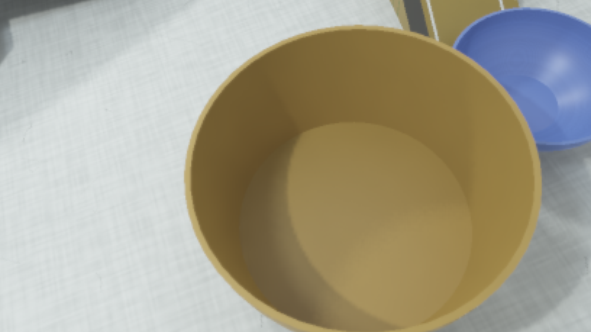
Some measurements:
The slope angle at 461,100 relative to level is 84°.
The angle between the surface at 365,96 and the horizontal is 81°.
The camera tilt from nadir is 28°.
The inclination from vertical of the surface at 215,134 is 5°.
